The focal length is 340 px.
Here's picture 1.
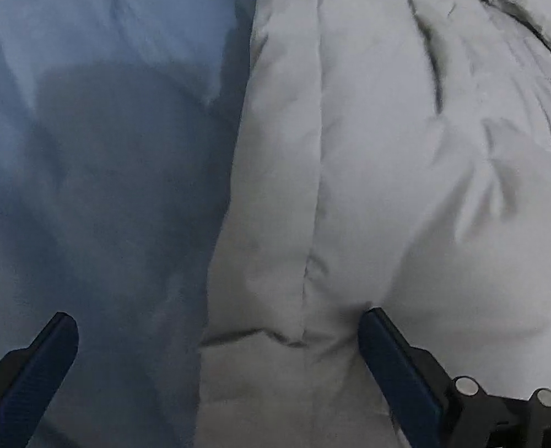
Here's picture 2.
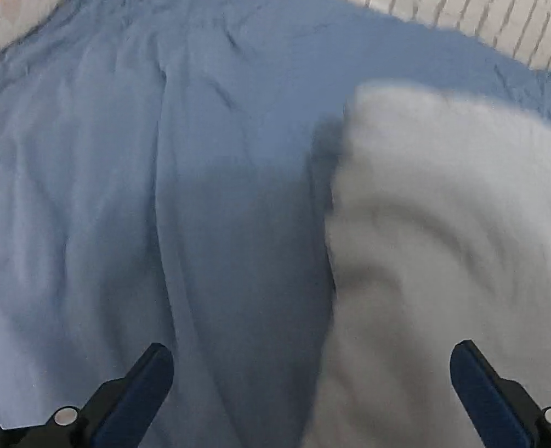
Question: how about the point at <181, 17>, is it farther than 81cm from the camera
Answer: No

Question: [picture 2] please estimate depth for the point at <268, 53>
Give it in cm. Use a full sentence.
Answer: The estimated depth of the point at <268, 53> from the camera is 45.3cm.

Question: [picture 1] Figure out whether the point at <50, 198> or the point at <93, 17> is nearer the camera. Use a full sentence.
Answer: Checking the point at <93, 17> against the point at <50, 198>, the one with less depth is the point at <50, 198>.

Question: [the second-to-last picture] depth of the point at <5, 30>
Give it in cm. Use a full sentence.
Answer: Relative to the camera, the point at <5, 30> sits at a depth of 14.7cm.

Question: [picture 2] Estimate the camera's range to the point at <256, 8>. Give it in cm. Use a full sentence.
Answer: The z-distance from the camera to the point at <256, 8> is 58.4cm.

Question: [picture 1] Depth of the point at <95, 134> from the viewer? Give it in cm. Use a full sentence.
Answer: In camera coordinates, the point at <95, 134> has a depth of 15.7cm.

